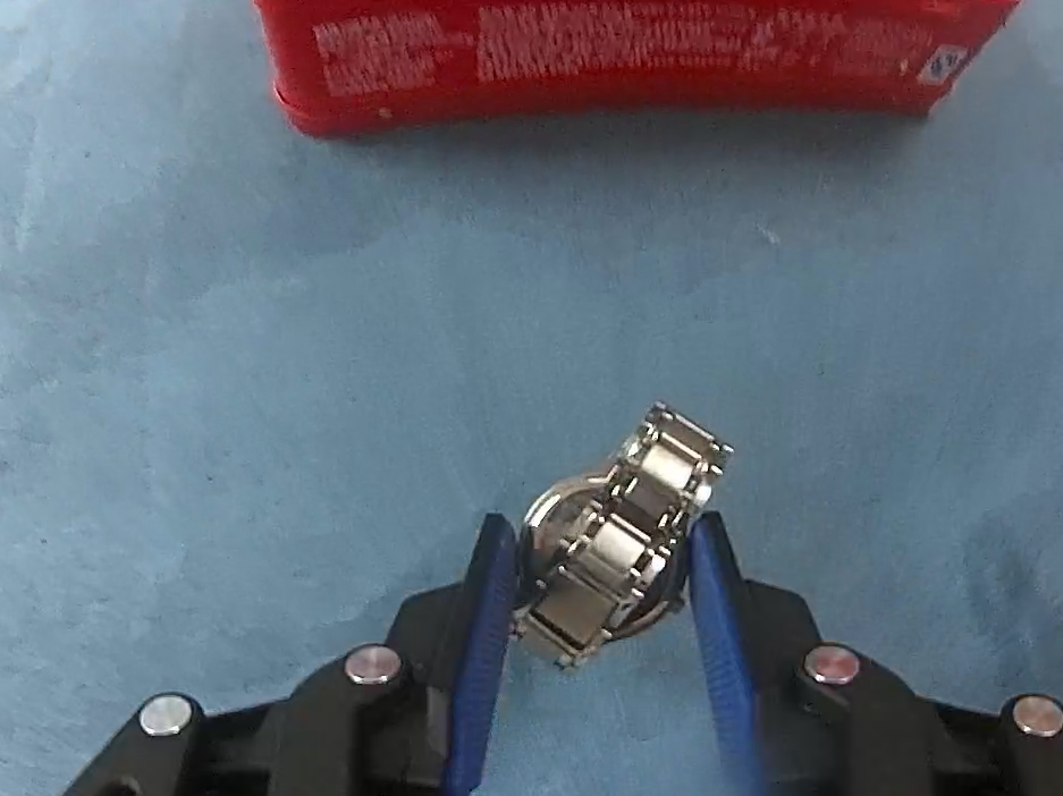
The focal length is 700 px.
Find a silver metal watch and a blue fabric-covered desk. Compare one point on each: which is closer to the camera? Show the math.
Silver metal watch: at (617, 531), depth ≈ 11.5 cm
Blue fabric-covered desk: at (31, 362), depth ≈ 15.5 cm
Depths: 11.5 < 15.5
Closer to the camera: silver metal watch
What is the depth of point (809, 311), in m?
0.207
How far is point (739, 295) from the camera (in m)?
0.203
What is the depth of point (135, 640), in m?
0.142
